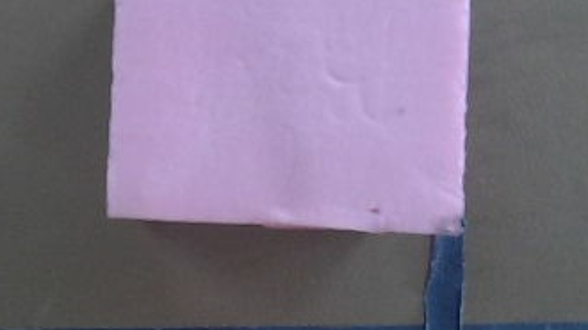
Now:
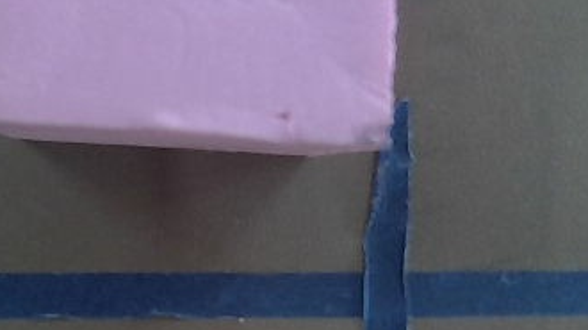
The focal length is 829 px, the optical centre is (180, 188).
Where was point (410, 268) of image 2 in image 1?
[465, 321]
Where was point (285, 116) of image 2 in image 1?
[377, 211]
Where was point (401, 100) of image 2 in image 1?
hidden
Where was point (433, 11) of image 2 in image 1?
[482, 97]
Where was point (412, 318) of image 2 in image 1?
out of view
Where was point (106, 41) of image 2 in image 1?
[231, 153]
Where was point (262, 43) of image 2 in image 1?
[357, 153]
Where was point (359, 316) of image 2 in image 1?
out of view
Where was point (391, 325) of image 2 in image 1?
out of view
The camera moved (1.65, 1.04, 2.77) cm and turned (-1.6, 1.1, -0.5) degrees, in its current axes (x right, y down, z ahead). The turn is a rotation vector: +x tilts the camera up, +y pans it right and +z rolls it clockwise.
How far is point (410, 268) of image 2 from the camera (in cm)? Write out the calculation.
Same point in image 1: (465, 321)
Lens distortion: small
Corrected for the turn = (465, 321) rotated by (1.6, -1.1, 0.5) degrees = (445, 299)
Parallax in x = 445 − 410 = 35 px
Pixels from centre = 445 − 180 = 265 px
Depth = (focal length × move right − pixels from centre × move ahead) / parallax = (829 × 1.65 − 265 × 2.77) / 35 = (1367.85 − 734.05) / 35 = 633.8 / 35 = 18.1 cm
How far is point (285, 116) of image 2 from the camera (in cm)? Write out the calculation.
Same point in image 1: (377, 211)
Lens distortion: small
Corrected for the turn = (377, 211) rotated by (1.6, -1.1, 0.5) degrees = (360, 189)
Parallax in x = 360 − 285 = 75 px
Pixels from centre = 360 − 180 = 180 px
Depth = (focal length × move right − pixels from centre × move ahead) / parallax = (829 × 1.65 − 180 × 2.77) / 75 = (1367.85 − 498.6) / 75 = 869.25 / 75 = 11.6 cm
